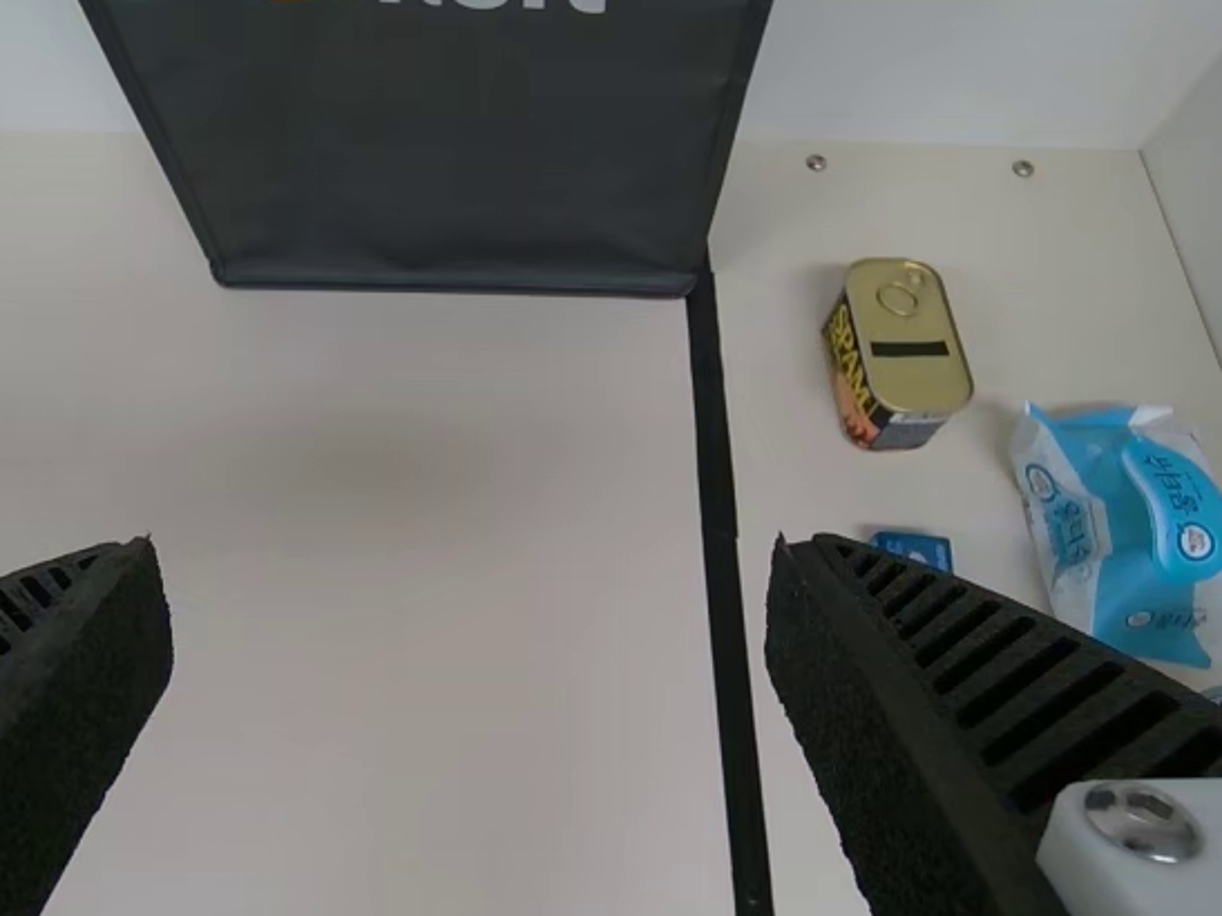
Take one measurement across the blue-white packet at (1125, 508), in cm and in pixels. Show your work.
True size ≈ 13.3 cm
Endpoints: (1101, 410), (1164, 659)
Apparent size = sqrt((1164 - 1101)^2 + (659 - 410)^2) = 257 px
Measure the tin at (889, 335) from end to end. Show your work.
True size ≈ 10.9 cm
Endpoints: (871, 260), (917, 444)
Apparent size = sqrt((917 - 871)^2 + (444 - 260)^2) = 190 px
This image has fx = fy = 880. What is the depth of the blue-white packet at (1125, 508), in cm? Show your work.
Distance from the camera = focal length * true size / apparent size = 880 * 13.3 / 257 = 45.5 cm
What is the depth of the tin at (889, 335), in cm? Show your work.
Distance from the camera = focal length * true size / apparent size = 880 * 10.9 / 190 = 50.5 cm
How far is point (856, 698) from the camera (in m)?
0.09
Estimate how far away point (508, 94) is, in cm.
41.6
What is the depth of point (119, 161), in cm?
57.2
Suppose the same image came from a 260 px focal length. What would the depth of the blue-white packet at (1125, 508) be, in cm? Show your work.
Distance from the camera = focal length * true size / apparent size = 260 * 13.3 / 257 = 13.5 cm
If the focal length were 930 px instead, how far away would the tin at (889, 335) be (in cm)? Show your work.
Distance from the camera = focal length * true size / apparent size = 930 * 10.9 / 190 = 53.4 cm
